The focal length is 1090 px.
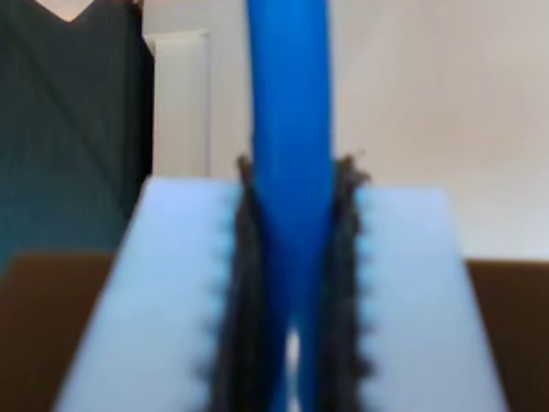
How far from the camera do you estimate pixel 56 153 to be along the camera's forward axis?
1514 millimetres

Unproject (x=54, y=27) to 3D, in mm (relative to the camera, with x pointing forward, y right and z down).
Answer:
(1594, -315, -257)

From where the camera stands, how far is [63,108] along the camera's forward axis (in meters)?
1.585

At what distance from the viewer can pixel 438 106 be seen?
2.023 metres

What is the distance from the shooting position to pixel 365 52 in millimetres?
2111

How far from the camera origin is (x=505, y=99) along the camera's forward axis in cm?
199.9

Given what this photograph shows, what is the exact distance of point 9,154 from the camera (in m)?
1.330

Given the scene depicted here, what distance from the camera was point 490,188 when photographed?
75.93 inches

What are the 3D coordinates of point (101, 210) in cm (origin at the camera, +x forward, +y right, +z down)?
(170.9, -26.8, 0.7)

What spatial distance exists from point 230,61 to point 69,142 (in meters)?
0.606

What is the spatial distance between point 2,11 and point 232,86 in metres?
0.751

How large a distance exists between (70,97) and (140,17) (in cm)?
63.0

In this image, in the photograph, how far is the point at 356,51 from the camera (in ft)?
6.947

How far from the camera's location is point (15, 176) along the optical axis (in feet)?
4.377

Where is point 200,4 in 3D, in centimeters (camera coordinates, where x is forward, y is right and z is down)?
(219.9, -14.8, -40.4)
